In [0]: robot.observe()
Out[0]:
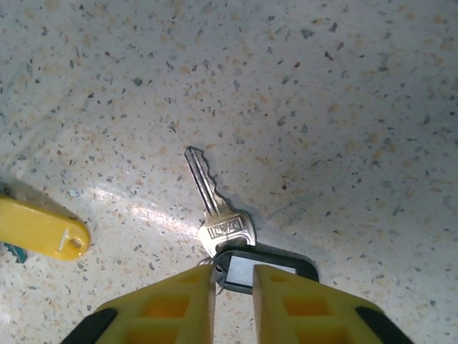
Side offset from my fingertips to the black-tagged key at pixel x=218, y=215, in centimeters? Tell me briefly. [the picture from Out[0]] Maybe 0.7 centimetres to the left.
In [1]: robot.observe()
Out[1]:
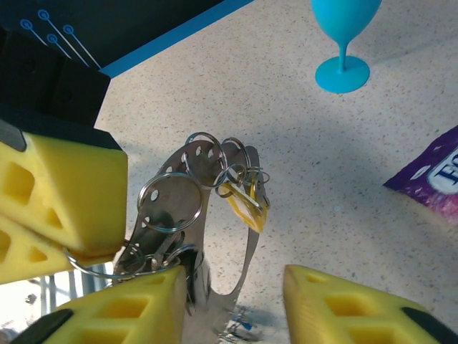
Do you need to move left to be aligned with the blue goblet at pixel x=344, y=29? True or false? False.
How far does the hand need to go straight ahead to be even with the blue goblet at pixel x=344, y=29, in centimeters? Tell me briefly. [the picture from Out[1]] Approx. 28.8 centimetres.
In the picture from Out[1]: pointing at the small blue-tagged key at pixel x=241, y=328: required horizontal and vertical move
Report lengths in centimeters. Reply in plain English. 1.0 centimetres to the right and 19.5 centimetres down to line up with the small blue-tagged key at pixel x=241, y=328.
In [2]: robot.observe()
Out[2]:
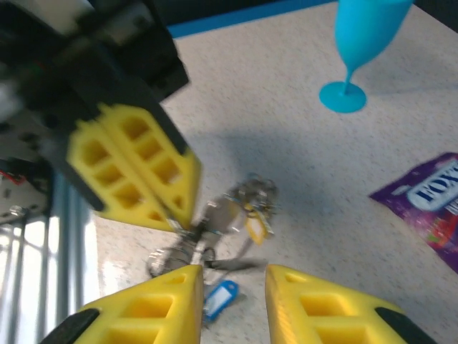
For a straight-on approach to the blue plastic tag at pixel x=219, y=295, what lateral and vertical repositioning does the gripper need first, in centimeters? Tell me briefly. Approximately 1.3 centimetres to the left and 17.2 centimetres down.
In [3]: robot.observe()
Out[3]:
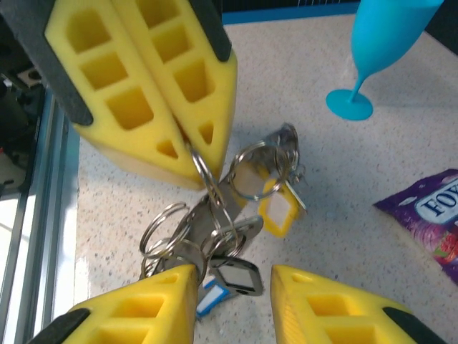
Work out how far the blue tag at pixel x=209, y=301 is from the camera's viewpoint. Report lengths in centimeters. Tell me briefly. Estimated at 26.4 centimetres.
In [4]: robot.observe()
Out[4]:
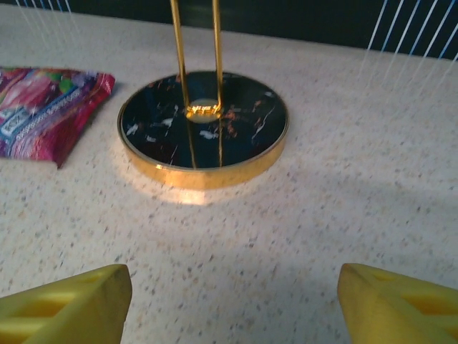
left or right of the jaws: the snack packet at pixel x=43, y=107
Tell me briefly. Left, no doubt.
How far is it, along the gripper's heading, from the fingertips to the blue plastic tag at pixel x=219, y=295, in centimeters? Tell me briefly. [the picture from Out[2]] Approx. 14.0 centimetres.
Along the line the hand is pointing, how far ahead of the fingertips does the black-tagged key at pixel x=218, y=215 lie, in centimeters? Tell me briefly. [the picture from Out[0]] Something like 3.7 centimetres.
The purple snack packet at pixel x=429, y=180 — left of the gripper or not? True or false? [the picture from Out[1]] False.
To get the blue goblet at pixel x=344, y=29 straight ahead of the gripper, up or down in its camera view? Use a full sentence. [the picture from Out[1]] It has to go up to point at the blue goblet at pixel x=344, y=29.
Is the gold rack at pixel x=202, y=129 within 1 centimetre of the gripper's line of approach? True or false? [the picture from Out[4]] False.
